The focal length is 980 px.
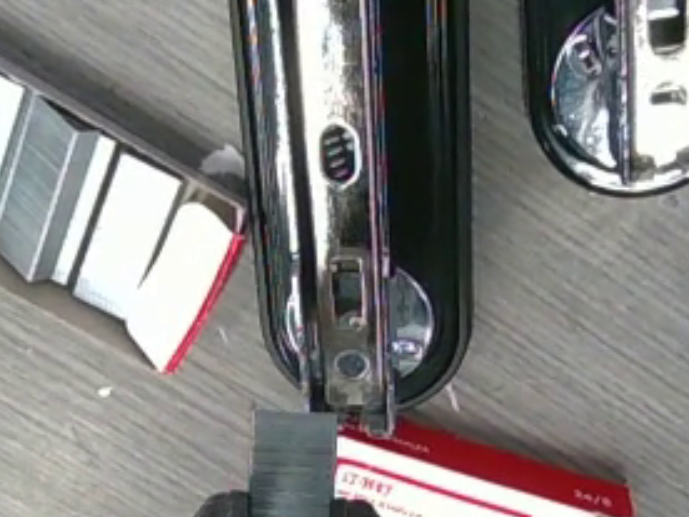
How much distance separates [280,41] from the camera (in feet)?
0.488

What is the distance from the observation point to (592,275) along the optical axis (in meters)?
0.189

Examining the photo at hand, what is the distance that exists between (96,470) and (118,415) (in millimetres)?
18

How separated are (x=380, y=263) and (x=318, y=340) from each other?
0.68 inches

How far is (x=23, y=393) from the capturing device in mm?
220

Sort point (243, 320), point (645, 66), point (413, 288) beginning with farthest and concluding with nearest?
point (243, 320), point (413, 288), point (645, 66)

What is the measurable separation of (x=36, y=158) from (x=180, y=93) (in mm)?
30

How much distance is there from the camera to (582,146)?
16.9 centimetres

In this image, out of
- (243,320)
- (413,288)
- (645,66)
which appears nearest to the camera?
(645,66)

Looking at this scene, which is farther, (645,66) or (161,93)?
(161,93)

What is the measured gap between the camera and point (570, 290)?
19.1 centimetres

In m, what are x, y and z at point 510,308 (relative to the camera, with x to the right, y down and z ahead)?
(0.032, 0.010, 0.195)

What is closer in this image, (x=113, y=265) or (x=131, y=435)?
(x=113, y=265)

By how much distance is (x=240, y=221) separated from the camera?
0.593ft

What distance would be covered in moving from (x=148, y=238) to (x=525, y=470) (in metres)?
0.090

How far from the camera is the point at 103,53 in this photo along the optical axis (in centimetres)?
18.3

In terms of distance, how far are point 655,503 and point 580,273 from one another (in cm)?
5.8

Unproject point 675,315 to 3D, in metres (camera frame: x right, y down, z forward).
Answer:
(0.063, 0.011, 0.190)

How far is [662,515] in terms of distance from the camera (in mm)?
211

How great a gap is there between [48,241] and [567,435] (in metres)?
0.113

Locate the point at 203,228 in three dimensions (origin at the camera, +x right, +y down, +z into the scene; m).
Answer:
(-0.026, -0.005, 0.185)

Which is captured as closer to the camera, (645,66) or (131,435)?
(645,66)

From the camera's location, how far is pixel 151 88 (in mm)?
185
